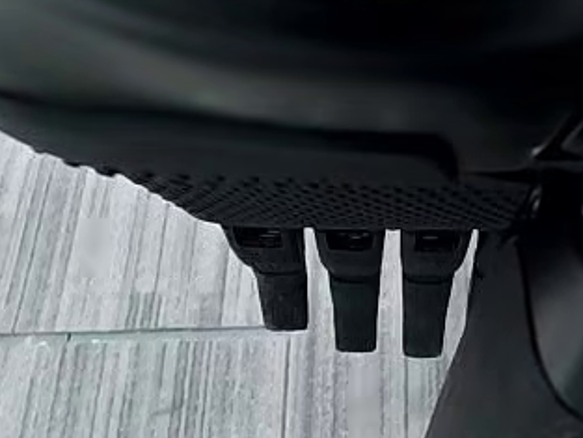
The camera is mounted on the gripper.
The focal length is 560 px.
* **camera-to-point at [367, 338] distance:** 0.189 m
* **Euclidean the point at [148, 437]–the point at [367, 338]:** 0.411 m
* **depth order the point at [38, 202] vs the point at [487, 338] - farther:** The point at [38, 202]
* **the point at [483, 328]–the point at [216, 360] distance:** 0.524 m
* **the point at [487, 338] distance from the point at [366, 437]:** 0.465 m
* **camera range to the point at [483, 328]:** 0.061 m
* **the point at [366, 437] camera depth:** 0.485 m
